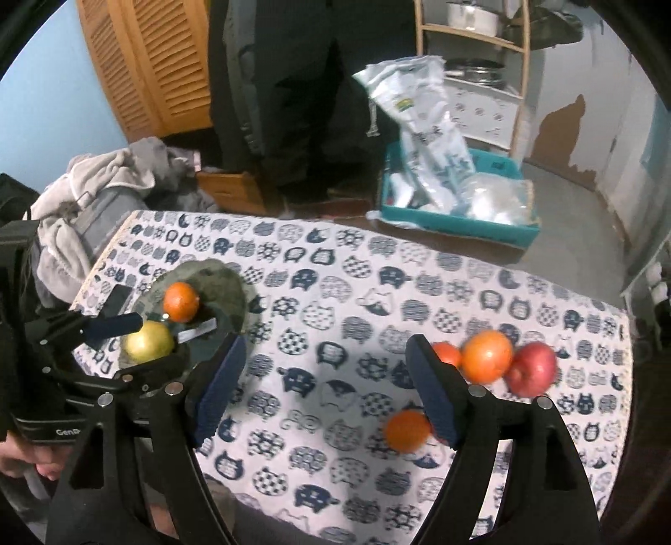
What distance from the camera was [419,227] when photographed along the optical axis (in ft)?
1.565

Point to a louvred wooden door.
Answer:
(147, 63)

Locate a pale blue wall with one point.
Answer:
(55, 97)

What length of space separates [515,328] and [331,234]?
314 mm

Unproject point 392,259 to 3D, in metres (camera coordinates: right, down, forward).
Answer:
(0.098, -0.018, 0.367)

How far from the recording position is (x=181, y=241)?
0.481 m

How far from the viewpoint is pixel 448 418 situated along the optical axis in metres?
0.067

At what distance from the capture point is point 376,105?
42.2 cm

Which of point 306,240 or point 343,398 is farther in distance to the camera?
point 306,240

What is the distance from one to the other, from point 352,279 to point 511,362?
24.5 cm

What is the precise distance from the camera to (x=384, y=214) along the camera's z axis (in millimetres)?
487

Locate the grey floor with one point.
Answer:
[575, 227]

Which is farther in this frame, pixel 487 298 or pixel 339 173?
pixel 339 173

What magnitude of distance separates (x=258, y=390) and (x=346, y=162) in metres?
0.562

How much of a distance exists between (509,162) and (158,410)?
77.7cm

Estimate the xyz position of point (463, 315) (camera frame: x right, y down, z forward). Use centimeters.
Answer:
(19.1, 6.0, 31.6)

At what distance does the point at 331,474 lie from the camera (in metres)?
0.220

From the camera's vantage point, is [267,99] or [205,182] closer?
[267,99]

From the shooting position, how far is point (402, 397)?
0.272m

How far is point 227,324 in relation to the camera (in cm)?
36.2
